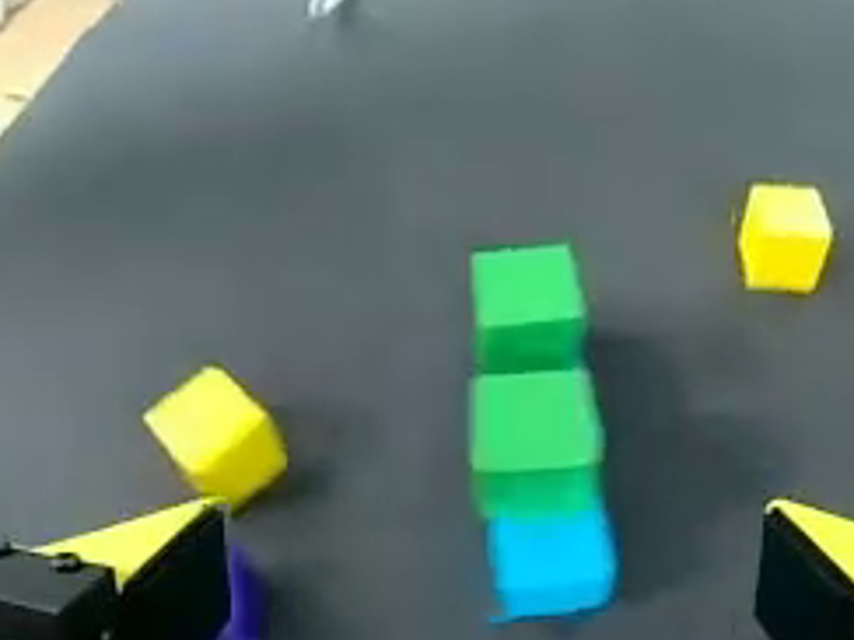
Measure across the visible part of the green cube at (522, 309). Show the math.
True size ≈ 3.0 cm
Endpoints: (477, 312), (582, 306)
Size in pixels = √((582 − 477)² + (312 − 306)²) = 105 px
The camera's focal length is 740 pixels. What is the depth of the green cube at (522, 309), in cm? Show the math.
Distance from the camera = focal length × true size ÷ size in pixels = 740 × 3.0 ÷ 105 = 21.1 cm
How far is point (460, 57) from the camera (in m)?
0.432
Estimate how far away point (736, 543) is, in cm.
21.4
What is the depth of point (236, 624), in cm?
17.3
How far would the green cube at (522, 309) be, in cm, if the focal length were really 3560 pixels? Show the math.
Distance from the camera = focal length × true size ÷ size in pixels = 3560 × 3.0 ÷ 105 = 101.7 cm
